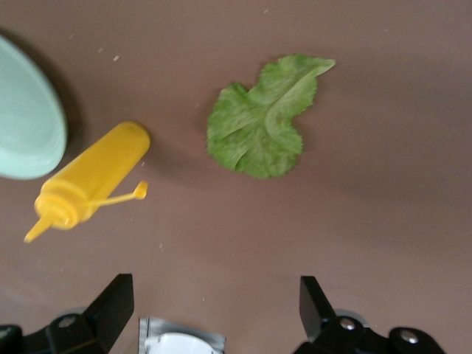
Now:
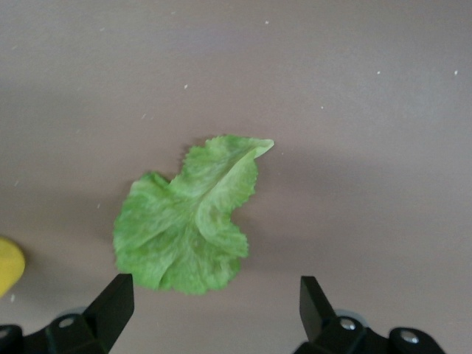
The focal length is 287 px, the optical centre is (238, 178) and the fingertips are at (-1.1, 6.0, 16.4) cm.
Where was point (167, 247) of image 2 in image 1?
[243, 140]
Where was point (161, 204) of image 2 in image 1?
[240, 108]
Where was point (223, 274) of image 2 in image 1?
[282, 166]
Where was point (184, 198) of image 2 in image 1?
[257, 105]
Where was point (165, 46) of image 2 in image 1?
out of view
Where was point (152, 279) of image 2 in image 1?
[230, 162]
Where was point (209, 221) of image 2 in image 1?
[275, 124]
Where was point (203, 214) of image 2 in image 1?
[271, 118]
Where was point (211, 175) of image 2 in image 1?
[280, 88]
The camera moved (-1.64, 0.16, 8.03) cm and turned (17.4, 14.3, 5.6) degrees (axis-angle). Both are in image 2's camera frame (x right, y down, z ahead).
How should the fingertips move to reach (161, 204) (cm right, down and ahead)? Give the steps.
In image 1: (240, 108)
Lens distortion: small
Without the rotation = (240, 108) rotated by (-17.4, -14.3, -5.6) degrees = (165, 200)
Disparity in x = 165 - 161 = 4 px, too small to triangulate
Estimated depth ≈ 23.3 cm
Right of the camera = (x - centre x) * depth / focal length = (161 - 238) * 23.3 / 287 = -6.3 cm
Down from the camera = (y - centre y) * depth / focal length = (204 - 178) * 23.3 / 287 = 2.1 cm
From the fingertips = (right, down, depth) - fingertips = (-6.3, 2.1, 23.3) - (-1.1, 6.0, 16.4) = (-5.2, -3.9, 6.9) cm
Would closing now pinch that exact spot? no
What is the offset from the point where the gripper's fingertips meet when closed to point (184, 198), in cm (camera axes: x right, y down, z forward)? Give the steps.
In image 1: (257, 105)
Lens distortion: small
Without the rotation = (257, 105) rotated by (-17.4, -14.3, -5.6) degrees = (182, 196)
Disparity in x = 182 - 184 = -2 px, too small to triangulate
Estimated depth ≈ 23.8 cm
Right of the camera = (x - centre x) * depth / focal length = (184 - 238) * 23.8 / 287 = -4.5 cm
Down from the camera = (y - centre y) * depth / focal length = (198 - 178) * 23.8 / 287 = 1.7 cm
From the fingertips = (right, down, depth) - fingertips = (-4.5, 1.7, 23.8) - (-1.1, 6.0, 16.4) = (-3.4, -4.3, 7.4) cm
Would closing now pinch that exact spot? no
